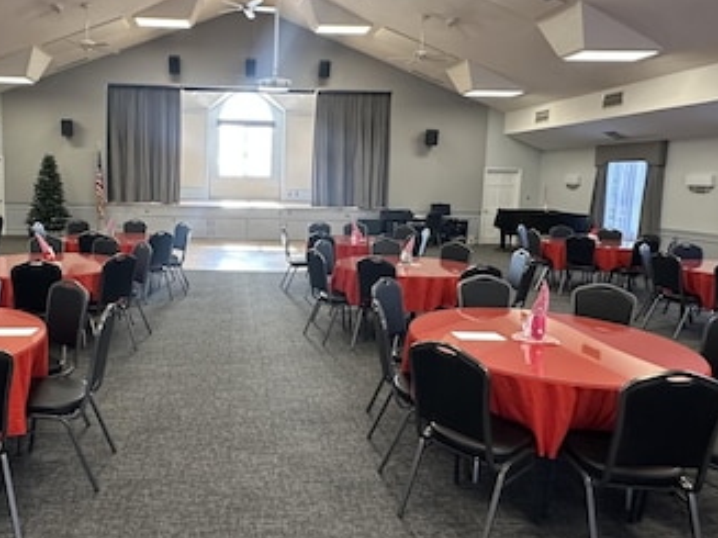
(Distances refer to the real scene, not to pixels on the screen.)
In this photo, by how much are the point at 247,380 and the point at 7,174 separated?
36.6 ft

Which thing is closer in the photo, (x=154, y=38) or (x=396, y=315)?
(x=396, y=315)

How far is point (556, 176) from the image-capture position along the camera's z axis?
49.2ft

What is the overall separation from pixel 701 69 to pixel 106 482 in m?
9.45

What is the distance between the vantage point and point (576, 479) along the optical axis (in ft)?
11.9

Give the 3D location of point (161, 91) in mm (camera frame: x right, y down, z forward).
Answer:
(-4837, -4302, 12733)

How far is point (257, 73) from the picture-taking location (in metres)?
13.2

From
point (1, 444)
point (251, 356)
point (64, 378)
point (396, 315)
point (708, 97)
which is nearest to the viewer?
point (1, 444)

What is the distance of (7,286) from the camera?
4.42 metres

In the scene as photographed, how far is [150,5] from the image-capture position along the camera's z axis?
31.2 feet

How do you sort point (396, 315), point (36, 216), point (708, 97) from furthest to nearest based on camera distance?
1. point (36, 216)
2. point (708, 97)
3. point (396, 315)

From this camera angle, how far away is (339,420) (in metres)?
4.10

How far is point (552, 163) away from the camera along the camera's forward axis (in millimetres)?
15230

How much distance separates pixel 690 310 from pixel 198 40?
1093 centimetres

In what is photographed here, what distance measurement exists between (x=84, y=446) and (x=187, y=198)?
36.8 feet

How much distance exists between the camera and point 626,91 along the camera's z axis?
1048 cm

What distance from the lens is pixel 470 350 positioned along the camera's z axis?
317 cm

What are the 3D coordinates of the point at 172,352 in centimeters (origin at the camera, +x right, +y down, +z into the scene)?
(-183, 79, 522)

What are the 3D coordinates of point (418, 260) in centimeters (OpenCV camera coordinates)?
(56, -12, 657)

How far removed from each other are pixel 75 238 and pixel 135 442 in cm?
468

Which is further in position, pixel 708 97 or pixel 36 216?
pixel 36 216

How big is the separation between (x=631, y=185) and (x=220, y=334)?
10073 millimetres
